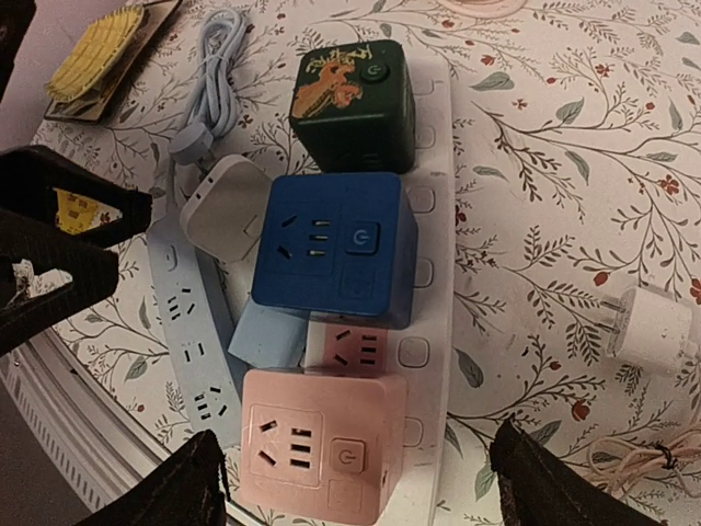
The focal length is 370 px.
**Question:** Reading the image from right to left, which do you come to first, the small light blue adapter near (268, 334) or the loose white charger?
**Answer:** The loose white charger

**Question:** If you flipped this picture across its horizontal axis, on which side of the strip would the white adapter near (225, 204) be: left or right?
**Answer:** Left

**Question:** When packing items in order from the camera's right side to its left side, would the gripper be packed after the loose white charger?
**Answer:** Yes

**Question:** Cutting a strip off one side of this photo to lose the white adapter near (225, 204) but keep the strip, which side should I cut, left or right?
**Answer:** Left

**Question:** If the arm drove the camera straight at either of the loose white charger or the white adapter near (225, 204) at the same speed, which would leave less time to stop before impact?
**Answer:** The loose white charger

